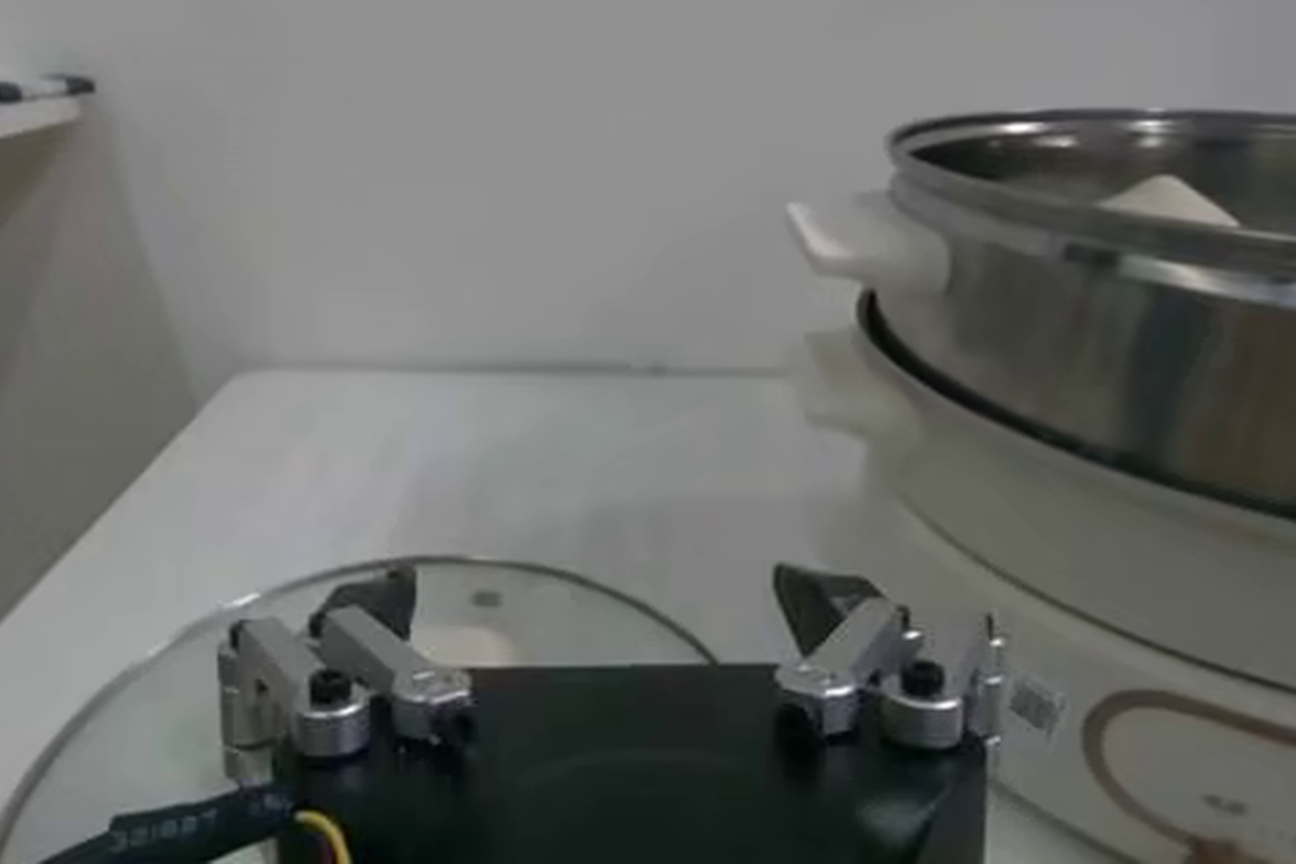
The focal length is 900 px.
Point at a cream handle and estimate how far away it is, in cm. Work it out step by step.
Location: (865, 243)
Edges: (800, 243), (944, 243)
Size in pixels = 944 − 800 = 144 px
Real size ≈ 4.8 cm
Distance from the camera = focal length × real size ÷ size in pixels = 900 × 4.8 ÷ 144 = 30.0 cm
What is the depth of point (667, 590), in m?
0.45
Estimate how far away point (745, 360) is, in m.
0.69
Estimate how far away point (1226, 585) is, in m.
0.25
